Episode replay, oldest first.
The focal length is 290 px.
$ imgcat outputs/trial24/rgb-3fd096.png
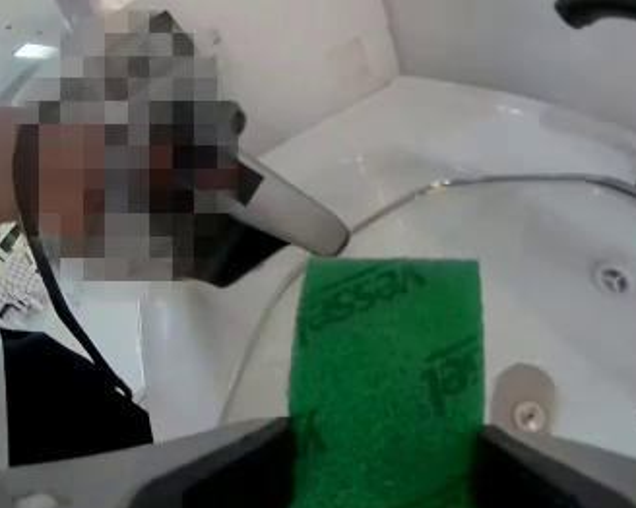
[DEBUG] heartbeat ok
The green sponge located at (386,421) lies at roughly 8.2 centimeters from the camera.
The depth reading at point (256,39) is 33.7 centimeters.
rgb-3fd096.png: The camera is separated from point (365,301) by 9.4 centimeters.
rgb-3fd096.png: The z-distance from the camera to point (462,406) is 7.7 centimeters.
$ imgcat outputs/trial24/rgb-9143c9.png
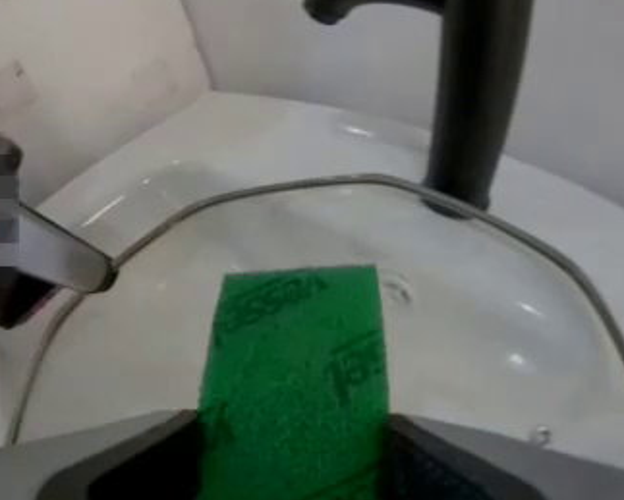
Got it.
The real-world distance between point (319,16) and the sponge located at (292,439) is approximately 20.5 centimeters.
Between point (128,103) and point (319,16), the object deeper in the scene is point (128,103).
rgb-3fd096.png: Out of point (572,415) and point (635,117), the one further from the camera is point (635,117).
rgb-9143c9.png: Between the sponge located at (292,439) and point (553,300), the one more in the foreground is the sponge located at (292,439).
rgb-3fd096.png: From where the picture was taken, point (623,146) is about 14.8 centimeters away.
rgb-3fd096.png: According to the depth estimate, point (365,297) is 9.4 centimeters from the camera.
